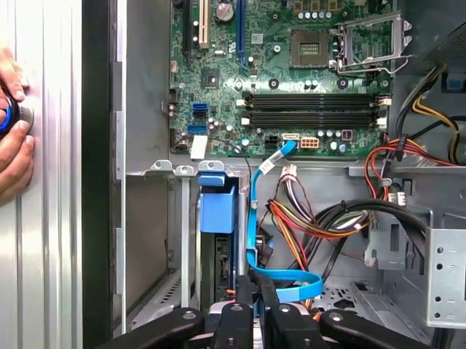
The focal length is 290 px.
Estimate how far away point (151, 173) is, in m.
0.211
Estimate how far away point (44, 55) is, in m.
0.368
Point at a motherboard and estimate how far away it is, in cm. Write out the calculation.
Pixel: (263, 75)
Edge pixels: (170, 78), (390, 78)
Span in the image = 390 − 170 = 220 px
Physical span ≈ 24.4 cm
Depth = focal length × physical span / span in the image = 290 × 24.4 / 220 = 32.2 cm
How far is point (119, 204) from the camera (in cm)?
19.0
